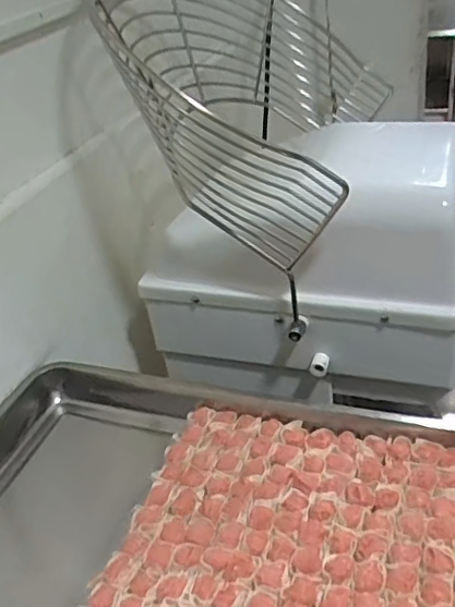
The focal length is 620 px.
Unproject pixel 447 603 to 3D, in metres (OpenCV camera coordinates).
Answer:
(0.185, 0.252, 0.515)

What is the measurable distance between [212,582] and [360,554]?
0.138 m

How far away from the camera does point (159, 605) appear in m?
0.550

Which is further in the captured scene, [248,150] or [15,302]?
[15,302]

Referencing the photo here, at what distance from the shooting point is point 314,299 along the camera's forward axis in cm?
81.7

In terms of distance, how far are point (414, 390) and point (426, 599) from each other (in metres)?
0.383

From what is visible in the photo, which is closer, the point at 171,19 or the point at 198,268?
the point at 198,268

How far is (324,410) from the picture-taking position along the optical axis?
0.690 meters

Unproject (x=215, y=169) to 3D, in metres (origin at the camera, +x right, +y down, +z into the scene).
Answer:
(-0.014, -0.155, 0.711)

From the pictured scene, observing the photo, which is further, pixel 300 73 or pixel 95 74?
pixel 300 73

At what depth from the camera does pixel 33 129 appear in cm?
82.0

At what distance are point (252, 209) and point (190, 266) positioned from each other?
0.158m

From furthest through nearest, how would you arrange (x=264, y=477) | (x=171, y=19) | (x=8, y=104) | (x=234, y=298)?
(x=171, y=19) > (x=234, y=298) > (x=8, y=104) > (x=264, y=477)

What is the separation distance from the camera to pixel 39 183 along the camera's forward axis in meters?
0.815

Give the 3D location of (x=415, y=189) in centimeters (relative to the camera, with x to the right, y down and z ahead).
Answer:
(23.2, -14.2, 75.3)

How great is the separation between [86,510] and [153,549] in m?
0.208

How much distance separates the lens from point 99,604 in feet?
1.837

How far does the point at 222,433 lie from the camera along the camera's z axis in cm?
70.5

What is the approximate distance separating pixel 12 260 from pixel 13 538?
0.337 meters

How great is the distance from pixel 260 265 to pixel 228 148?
178 millimetres

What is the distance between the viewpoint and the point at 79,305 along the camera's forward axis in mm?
892

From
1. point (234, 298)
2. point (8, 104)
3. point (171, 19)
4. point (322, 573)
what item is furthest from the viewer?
point (171, 19)

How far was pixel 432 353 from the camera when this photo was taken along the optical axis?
806mm
